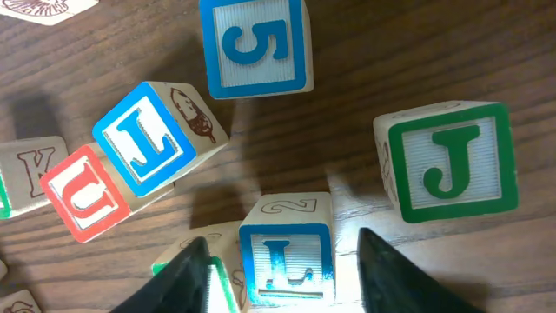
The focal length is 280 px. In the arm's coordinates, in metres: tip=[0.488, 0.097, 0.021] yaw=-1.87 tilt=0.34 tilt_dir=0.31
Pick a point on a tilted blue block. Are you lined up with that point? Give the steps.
Tilted blue block: pixel (142, 137)
Spot straight below the gripper: (274, 258)
Offset right in the picture ≈ -0.045 m
Offset up in the picture ≈ 0.041 m
Picture right, in the arm's axes = (cos(yaw), sin(yaw)) = (cos(-1.87), sin(-1.87)) = (-0.295, -0.956)
Picture up, in the arm's axes = (-sin(yaw), cos(yaw)) = (0.956, -0.295)
Move = offset right × picture right + offset up × picture up = -0.045 × (-0.295, -0.956) + 0.041 × (0.956, -0.295) = (0.052, 0.031) m
Goal = tip + move = (0.488, 0.097) + (0.052, 0.031) = (0.540, 0.128) m
Distance to move = √(0.052² + 0.031²) = 0.061 m
Lined up (within 0.02 m)? 0.061 ≥ 0.02, so no
